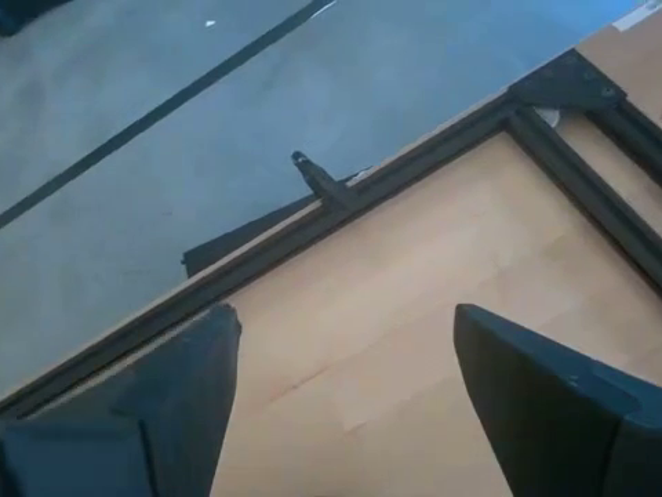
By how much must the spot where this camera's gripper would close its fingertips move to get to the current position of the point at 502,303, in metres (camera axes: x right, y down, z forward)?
(0.121, 0.022, 0.228)

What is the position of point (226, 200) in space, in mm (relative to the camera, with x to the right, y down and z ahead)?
(-387, -176, 1647)

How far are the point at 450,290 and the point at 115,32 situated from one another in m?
2.55

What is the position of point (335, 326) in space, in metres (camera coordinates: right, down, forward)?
(0.004, 0.064, 0.369)

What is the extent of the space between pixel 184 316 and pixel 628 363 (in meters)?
0.35

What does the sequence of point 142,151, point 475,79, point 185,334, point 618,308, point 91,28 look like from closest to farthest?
point 185,334 → point 618,308 → point 475,79 → point 142,151 → point 91,28

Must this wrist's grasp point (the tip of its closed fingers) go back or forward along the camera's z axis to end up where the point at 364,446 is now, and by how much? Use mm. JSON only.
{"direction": "forward", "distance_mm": 220}

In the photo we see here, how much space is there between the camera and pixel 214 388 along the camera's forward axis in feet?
0.27

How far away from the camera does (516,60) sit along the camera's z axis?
147.5 centimetres

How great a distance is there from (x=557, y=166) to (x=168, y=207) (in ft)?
5.21

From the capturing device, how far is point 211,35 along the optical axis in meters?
2.04

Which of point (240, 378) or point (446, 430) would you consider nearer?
point (446, 430)

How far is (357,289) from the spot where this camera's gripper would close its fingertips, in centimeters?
26.6

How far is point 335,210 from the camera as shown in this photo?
395mm

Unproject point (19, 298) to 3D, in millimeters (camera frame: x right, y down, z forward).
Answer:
(-1284, 208, 1788)

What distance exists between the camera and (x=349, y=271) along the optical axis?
0.38m

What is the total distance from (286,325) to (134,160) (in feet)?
5.74

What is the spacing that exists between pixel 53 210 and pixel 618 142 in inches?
84.09

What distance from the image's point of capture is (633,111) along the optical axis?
1.162ft

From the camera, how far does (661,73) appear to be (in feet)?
1.20

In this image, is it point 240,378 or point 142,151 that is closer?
point 240,378

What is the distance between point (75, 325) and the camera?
5.396 feet

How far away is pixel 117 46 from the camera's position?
221.8 cm

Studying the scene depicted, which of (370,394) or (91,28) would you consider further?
(91,28)

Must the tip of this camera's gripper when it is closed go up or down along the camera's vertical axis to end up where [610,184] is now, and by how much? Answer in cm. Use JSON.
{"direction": "up", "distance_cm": 6.7}

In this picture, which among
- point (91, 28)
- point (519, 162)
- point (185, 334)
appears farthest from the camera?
point (91, 28)

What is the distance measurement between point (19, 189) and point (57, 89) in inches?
23.08
